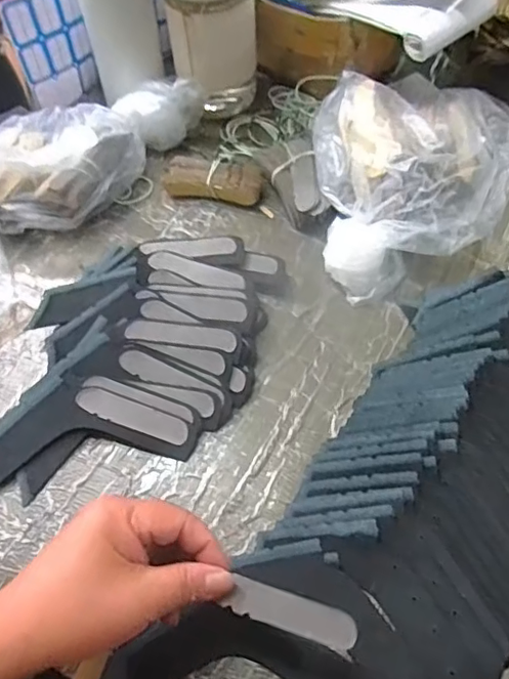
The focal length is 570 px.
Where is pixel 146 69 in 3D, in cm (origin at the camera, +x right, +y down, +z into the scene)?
(-10.2, -25.5, 55.8)

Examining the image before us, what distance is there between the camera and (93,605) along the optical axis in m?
0.270

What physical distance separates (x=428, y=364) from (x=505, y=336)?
0.061 meters

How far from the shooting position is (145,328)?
443 millimetres

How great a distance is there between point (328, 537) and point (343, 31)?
433mm

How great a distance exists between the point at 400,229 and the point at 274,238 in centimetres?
11.1

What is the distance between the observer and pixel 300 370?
444 mm

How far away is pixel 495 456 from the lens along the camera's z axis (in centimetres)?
38.4

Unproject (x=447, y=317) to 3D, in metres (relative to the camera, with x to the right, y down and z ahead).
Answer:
(0.146, -0.016, 0.435)

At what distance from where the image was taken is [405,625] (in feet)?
1.120

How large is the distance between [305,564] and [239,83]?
0.448 metres

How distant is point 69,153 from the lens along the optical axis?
19.98 inches

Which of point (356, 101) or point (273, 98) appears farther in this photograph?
point (273, 98)

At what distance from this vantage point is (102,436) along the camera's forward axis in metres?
0.416

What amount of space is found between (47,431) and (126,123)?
29.1 centimetres

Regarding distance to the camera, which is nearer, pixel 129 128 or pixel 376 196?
pixel 376 196

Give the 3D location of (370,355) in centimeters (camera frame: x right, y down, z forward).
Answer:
(9.0, 1.3, 44.6)

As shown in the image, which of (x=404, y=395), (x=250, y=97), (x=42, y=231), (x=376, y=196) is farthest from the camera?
(x=250, y=97)

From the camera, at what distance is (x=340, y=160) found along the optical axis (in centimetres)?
48.6

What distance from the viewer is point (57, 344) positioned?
444mm

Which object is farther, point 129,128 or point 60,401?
point 129,128

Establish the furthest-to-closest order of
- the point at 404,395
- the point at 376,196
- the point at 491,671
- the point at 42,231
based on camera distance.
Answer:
the point at 42,231
the point at 376,196
the point at 404,395
the point at 491,671

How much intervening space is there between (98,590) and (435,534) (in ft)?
0.694
